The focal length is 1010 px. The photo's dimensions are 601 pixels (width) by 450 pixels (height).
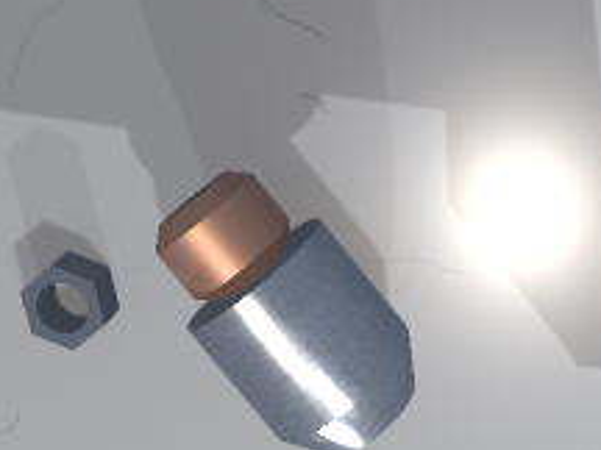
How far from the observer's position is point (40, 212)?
0.17 m

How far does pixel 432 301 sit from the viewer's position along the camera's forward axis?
6.23 inches

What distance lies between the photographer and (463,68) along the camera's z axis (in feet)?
0.47

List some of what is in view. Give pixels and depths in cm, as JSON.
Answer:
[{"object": "nut", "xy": [57, 315], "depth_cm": 17.0}, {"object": "plug", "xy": [287, 318], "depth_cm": 13.8}]

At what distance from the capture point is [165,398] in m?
0.17
